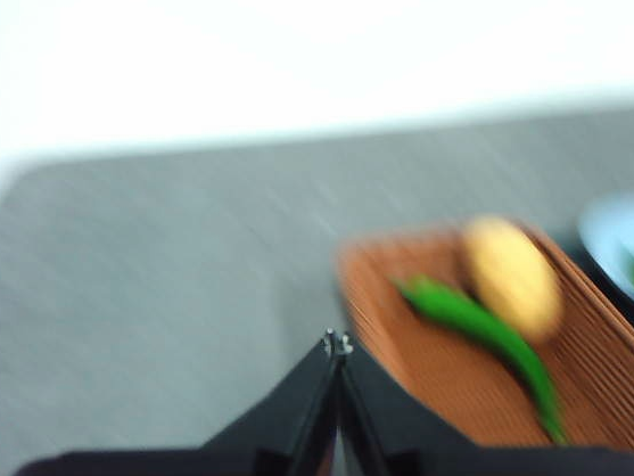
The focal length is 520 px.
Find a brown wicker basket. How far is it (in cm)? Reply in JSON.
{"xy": [623, 400], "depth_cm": 35.6}
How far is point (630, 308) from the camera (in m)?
0.463
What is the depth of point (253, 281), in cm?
51.4
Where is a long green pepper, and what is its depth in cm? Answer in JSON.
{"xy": [444, 305], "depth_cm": 42.8}
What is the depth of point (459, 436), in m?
0.081
